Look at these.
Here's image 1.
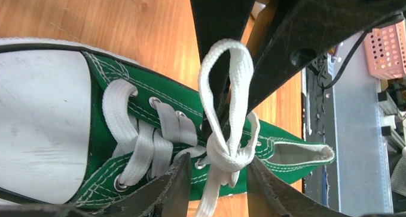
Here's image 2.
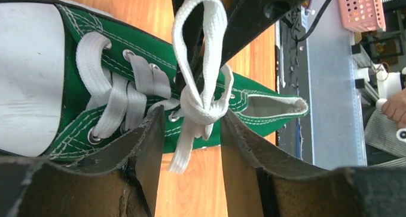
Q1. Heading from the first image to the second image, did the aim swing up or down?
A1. Down

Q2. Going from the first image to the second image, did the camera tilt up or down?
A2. Down

